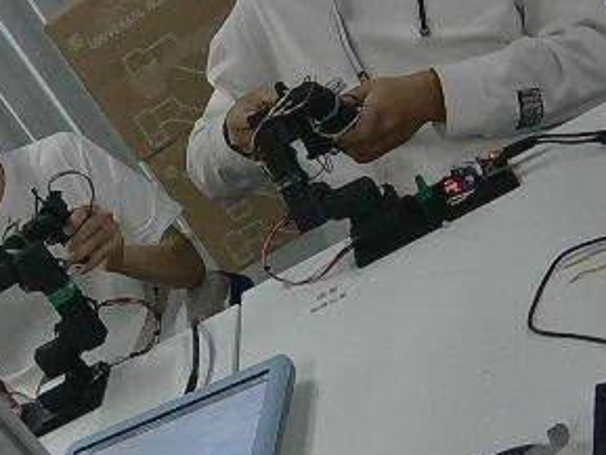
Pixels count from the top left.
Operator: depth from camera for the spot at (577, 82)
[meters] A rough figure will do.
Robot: 1.3 metres
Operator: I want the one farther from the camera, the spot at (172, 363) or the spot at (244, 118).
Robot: the spot at (244, 118)
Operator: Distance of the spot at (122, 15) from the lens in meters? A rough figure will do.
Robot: 2.8 metres
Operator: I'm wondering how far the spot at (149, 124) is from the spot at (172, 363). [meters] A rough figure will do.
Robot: 1.8 metres
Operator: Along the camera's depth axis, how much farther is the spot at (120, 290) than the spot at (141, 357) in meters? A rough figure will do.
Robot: 0.3 metres
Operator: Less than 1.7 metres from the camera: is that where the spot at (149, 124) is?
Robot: nope
